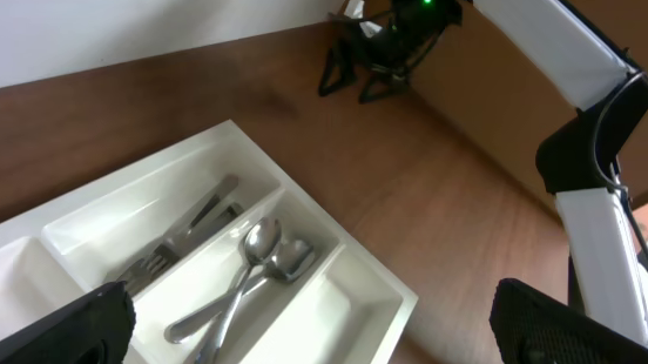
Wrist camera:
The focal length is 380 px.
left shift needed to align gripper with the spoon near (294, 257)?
yes
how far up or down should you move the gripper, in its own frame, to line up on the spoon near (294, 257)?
down: 0.236 meters
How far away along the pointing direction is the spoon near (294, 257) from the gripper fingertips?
0.303 meters
